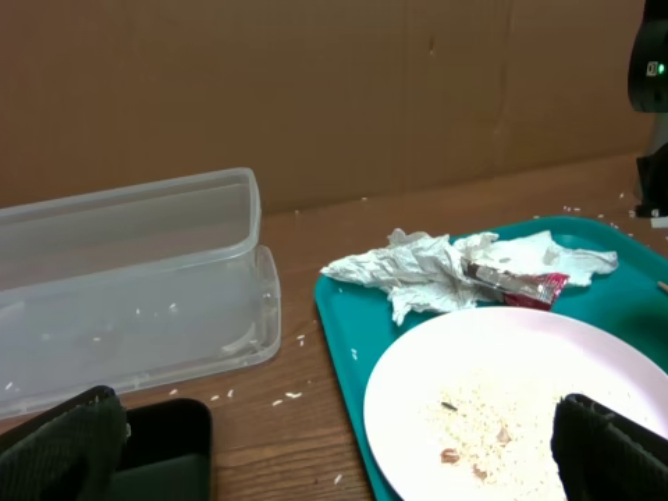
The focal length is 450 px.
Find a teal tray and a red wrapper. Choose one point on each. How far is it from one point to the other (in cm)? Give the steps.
Teal tray: pixel (621, 305), depth ≈ 36.5 cm
Red wrapper: pixel (530, 291), depth ≈ 34.2 cm
Difference across the image ≈ 8.5 cm
Depth difference = 36.5 - 34.2 = 2.3 cm
Distance = √(difference across the image² + depth difference²) = √(8.5² + 2.3²) = 8.8 cm
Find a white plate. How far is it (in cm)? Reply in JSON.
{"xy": [494, 336], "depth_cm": 33.0}
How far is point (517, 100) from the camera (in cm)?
60.0
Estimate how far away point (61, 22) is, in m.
0.471
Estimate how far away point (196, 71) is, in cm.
51.6
